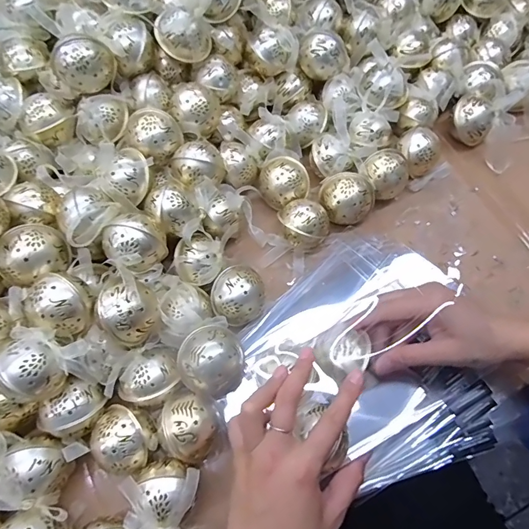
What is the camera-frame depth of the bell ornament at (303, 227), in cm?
44.0
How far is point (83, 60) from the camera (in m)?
0.391
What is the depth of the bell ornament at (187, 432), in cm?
35.4
